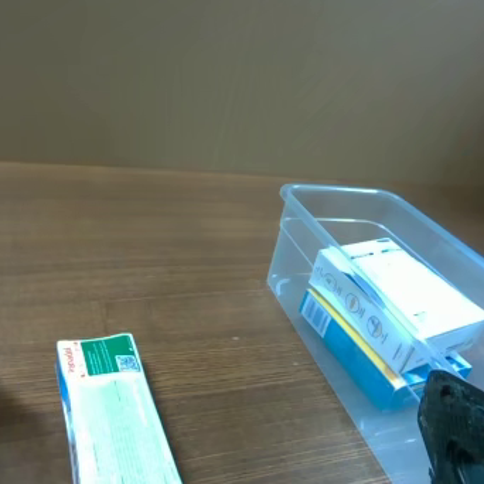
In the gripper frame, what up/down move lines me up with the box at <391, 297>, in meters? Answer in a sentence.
Go 0.117 m down.
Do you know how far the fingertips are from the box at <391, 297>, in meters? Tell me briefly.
About 0.273 m straight-line.
